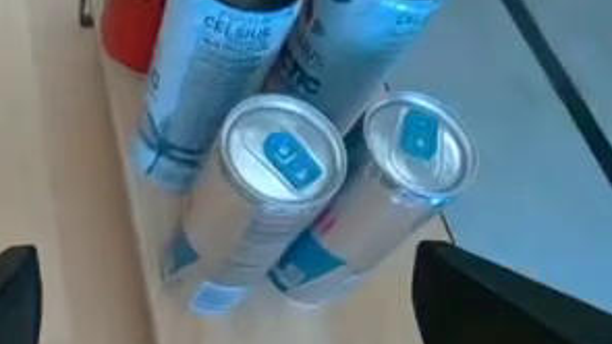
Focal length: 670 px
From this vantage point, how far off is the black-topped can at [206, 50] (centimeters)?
29.0
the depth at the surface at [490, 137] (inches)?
67.7
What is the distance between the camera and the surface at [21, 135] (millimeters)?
426
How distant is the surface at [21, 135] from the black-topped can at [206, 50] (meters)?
0.202
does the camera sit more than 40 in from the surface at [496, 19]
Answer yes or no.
yes
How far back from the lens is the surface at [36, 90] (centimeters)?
44.8
